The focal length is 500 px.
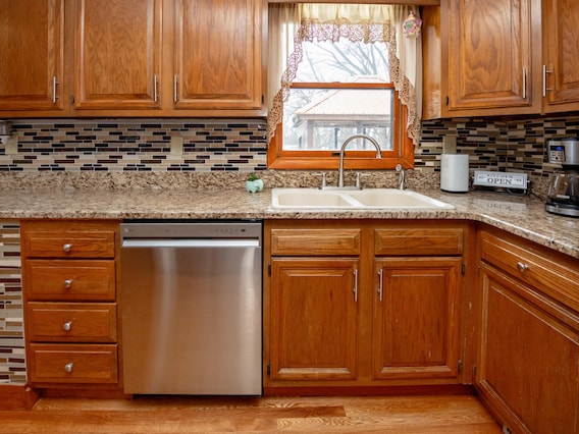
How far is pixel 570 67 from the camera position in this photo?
5.93ft

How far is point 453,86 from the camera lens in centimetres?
240

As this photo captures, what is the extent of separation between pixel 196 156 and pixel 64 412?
139cm

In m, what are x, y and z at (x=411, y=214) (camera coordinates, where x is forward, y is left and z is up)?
(2.05, -0.50, 0.01)

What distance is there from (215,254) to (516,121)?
181 cm

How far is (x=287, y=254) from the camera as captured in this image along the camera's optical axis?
81.8 inches

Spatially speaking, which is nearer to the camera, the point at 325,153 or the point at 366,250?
the point at 366,250

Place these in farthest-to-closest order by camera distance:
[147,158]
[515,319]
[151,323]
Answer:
[147,158] → [151,323] → [515,319]

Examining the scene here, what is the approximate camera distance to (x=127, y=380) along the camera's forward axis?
2.11 m

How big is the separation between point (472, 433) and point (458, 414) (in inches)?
5.5

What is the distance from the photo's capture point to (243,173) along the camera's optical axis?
109 inches

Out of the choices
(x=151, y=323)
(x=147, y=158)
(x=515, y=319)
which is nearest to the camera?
(x=515, y=319)

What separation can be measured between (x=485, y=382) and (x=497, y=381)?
13 centimetres

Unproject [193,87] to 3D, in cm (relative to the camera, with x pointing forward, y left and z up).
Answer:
(239, 46, 62)

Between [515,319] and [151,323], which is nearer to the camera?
[515,319]

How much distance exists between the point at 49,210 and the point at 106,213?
0.78 feet

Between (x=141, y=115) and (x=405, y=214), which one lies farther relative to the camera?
(x=141, y=115)

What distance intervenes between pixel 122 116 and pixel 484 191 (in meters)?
1.92

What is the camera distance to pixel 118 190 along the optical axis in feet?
9.01

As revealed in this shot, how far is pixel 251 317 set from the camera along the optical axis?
208 cm

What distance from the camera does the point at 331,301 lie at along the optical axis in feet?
6.90

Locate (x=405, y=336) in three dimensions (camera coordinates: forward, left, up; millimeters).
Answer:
(2129, -494, -511)

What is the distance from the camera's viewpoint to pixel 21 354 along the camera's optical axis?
2.10 m
